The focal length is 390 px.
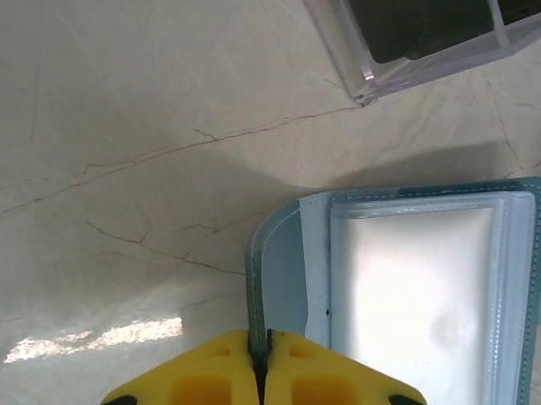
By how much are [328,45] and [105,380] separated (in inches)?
5.20

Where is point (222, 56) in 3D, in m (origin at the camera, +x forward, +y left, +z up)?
(0.118, 0.015, 0.045)

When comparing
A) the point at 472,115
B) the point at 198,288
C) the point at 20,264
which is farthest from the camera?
the point at 472,115

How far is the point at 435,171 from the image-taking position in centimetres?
15.5

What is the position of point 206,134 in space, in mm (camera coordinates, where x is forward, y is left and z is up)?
(121, 20, 21)

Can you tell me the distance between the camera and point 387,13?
0.115m

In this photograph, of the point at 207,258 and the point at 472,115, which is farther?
the point at 472,115

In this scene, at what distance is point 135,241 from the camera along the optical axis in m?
0.118

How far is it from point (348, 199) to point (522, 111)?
0.307 ft

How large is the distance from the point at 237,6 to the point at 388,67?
0.057 meters

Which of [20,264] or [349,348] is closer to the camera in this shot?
[20,264]

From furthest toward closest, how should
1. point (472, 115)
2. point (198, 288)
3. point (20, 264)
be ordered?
point (472, 115), point (198, 288), point (20, 264)

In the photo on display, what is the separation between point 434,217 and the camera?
13.1 centimetres

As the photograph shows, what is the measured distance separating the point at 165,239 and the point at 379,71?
93mm

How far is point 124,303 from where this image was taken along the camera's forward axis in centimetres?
12.1

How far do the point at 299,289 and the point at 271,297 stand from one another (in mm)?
20

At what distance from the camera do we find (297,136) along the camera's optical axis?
0.431 feet

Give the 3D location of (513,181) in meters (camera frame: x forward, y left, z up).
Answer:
(0.140, -0.087, 0.007)

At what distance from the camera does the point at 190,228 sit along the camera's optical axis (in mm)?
124

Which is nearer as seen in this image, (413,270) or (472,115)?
(413,270)

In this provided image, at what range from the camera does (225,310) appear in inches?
5.25

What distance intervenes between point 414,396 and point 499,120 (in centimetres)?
13.8

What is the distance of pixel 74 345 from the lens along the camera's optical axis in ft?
0.384
